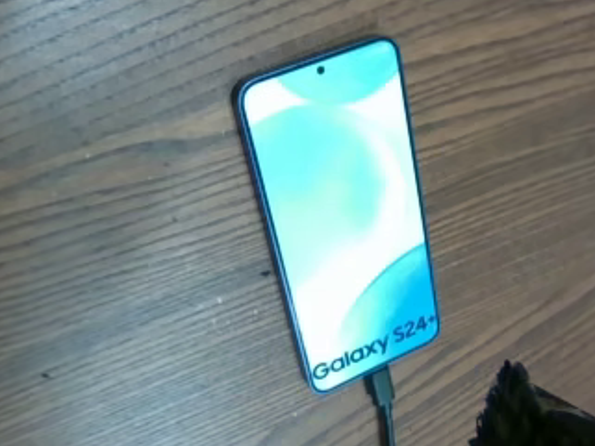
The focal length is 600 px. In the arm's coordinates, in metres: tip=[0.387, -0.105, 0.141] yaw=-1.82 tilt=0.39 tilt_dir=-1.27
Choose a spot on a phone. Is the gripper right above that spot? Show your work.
Phone: pixel (321, 108)
Where the gripper would land: (77, 188)
Offset right in the picture ≈ 0.100 m
Offset up in the picture ≈ 0.030 m
Picture right, in the arm's axes = (cos(yaw), sin(yaw)) = (cos(-1.82), sin(-1.82)) = (-0.247, -0.969)
Picture up, in the arm's axes = (-sin(yaw), cos(yaw)) = (0.969, -0.247)
Move = offset right × picture right + offset up × picture up = 0.100 × (-0.247, -0.969) + 0.030 × (0.969, -0.247) = (0.004, -0.104) m
Target = tip + move = (0.387, -0.105) + (0.004, -0.104) = (0.391, -0.209) m
Length of the move = √(0.004² + (-0.104)²) = 0.104 m
Lined up (within 0.02 m)? 0.104 ≥ 0.02, so no
